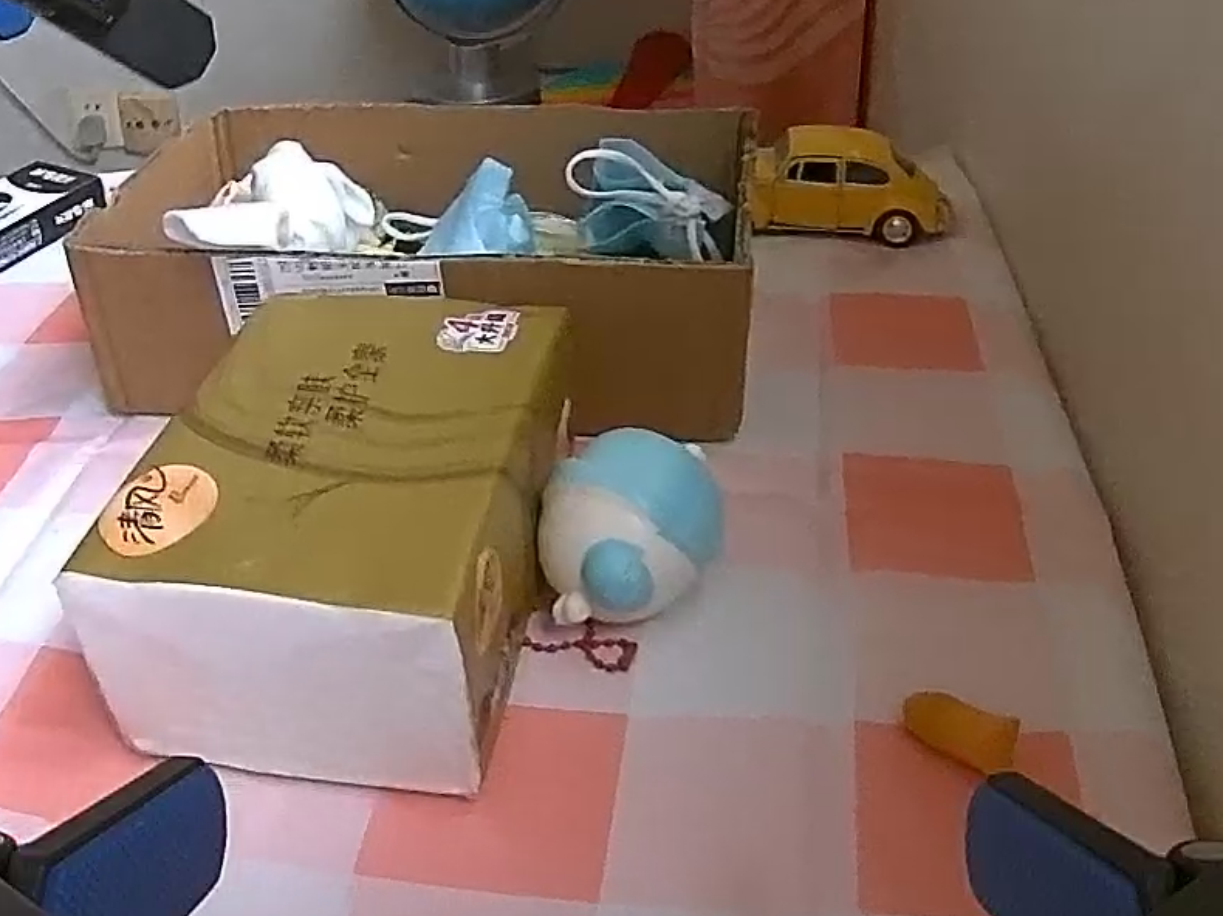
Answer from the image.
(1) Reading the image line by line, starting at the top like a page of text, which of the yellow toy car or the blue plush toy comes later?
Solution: the blue plush toy
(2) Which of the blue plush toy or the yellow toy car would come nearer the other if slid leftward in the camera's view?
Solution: the yellow toy car
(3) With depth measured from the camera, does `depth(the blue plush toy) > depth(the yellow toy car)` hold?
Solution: no
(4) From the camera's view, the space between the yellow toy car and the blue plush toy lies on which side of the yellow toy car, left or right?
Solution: left
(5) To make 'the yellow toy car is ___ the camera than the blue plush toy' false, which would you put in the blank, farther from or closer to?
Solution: closer to
